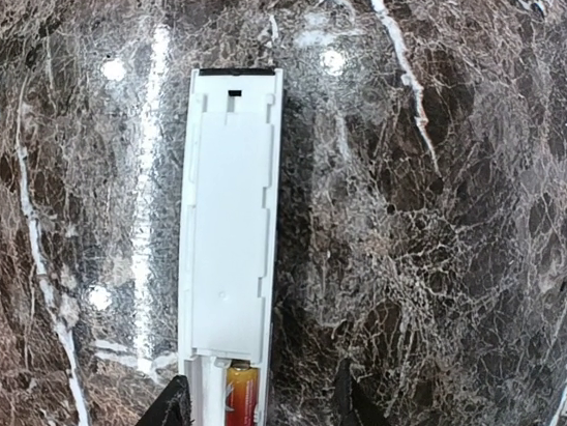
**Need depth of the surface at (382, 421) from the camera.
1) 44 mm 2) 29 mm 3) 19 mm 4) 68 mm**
4)

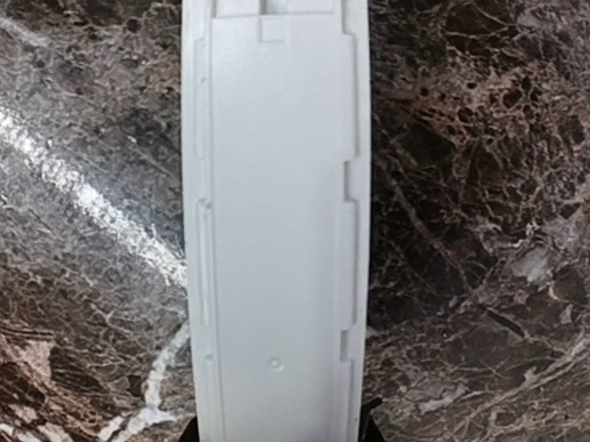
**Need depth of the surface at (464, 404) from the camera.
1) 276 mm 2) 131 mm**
2)

